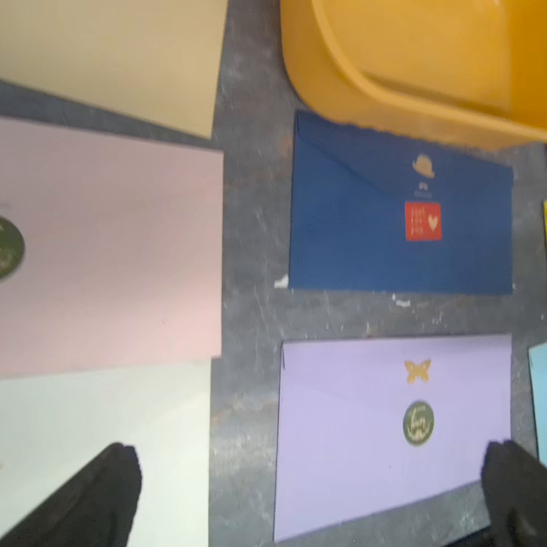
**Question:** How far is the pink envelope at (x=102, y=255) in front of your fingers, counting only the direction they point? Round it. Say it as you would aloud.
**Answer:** Ten centimetres.

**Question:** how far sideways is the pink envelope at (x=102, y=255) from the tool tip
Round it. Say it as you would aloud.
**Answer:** Left: ten centimetres.

